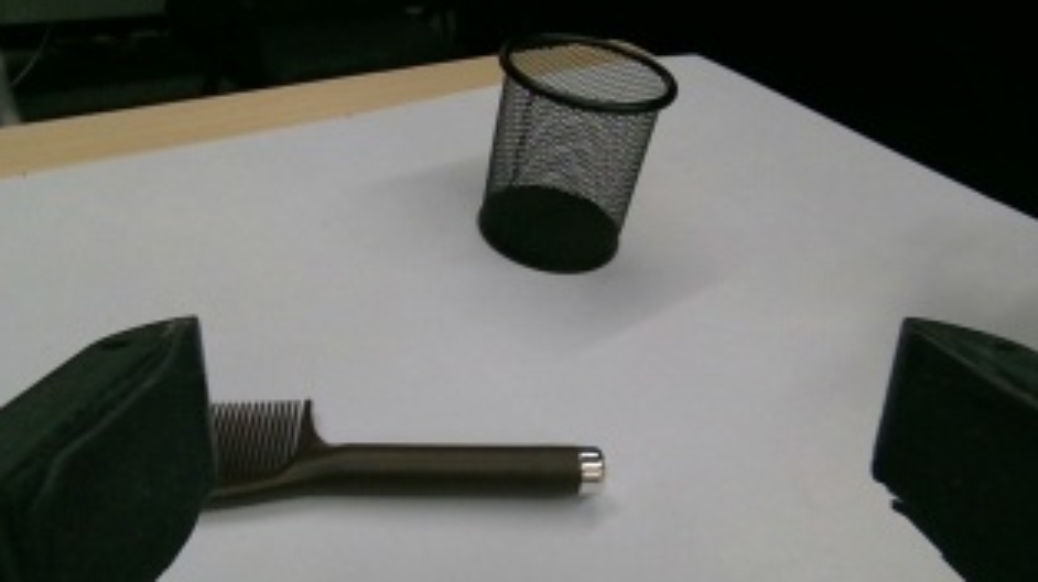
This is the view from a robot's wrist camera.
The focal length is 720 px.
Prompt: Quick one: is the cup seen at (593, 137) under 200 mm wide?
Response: yes

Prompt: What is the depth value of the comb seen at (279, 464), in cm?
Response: 26.4

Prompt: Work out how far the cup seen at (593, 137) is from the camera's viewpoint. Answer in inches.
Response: 13.5

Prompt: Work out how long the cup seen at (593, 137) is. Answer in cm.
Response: 12.8

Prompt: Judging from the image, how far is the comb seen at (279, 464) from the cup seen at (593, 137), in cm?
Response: 20.6

